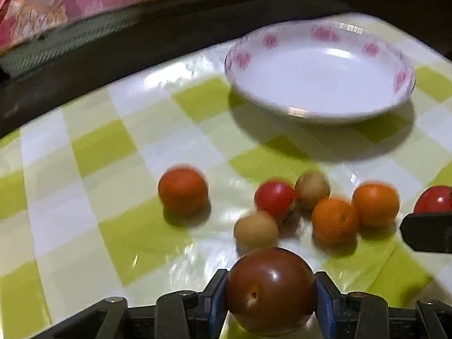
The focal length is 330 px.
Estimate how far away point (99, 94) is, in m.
0.304
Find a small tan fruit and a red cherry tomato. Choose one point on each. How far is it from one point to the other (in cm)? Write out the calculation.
Small tan fruit: pixel (311, 185), depth: about 21.1 cm
Red cherry tomato: pixel (274, 197), depth: about 20.2 cm
Gap in the image plane: about 2.5 cm
Depth gap = 21.1 - 20.2 = 0.9 cm
Total distance = sqrt(gap in the image plane^2 + depth gap^2) = sqrt(2.5^2 + 0.9^2) = 2.7 cm
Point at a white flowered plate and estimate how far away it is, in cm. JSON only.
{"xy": [321, 72], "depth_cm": 31.7}
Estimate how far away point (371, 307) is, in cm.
9.3
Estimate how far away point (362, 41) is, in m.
0.326
